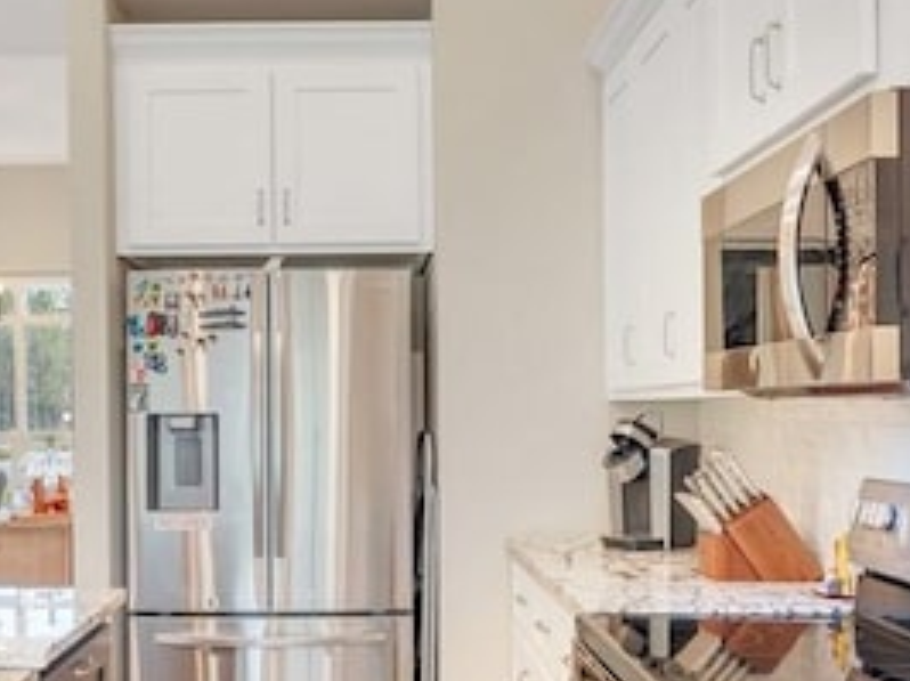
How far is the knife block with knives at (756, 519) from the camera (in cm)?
253.3
